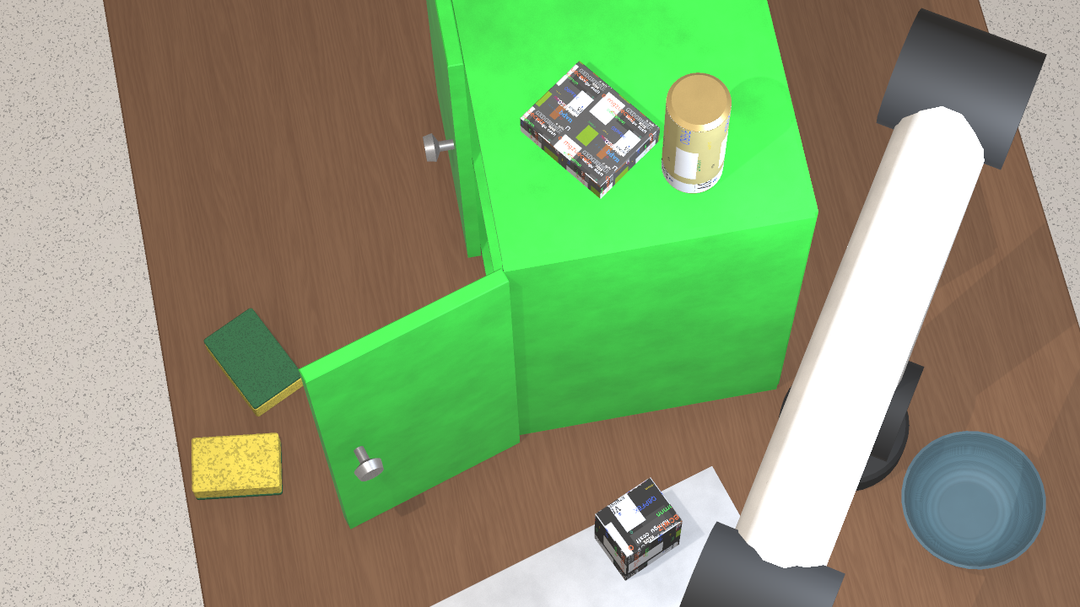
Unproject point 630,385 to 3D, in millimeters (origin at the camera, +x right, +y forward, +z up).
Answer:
(89, 2471, -81)

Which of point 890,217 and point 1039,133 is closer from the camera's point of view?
point 890,217

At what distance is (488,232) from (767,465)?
1.705ft

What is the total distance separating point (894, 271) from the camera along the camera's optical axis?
1964 mm

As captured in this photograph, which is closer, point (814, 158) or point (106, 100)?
point (814, 158)

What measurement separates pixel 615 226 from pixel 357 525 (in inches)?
20.93

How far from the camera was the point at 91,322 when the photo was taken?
335.1 cm

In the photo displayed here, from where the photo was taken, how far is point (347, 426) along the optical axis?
2243mm

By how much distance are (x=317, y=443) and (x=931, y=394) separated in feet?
2.05

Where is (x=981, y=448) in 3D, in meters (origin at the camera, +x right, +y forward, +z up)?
(0.442, 2.515, -0.145)

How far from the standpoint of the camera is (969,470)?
99.42 inches

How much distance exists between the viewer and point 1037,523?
247.3 centimetres

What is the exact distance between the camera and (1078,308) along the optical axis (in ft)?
10.96

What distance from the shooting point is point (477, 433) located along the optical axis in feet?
8.04

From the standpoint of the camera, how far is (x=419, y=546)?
251.1 cm

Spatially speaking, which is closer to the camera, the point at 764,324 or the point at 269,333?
the point at 764,324

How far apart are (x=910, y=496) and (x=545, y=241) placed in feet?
1.86
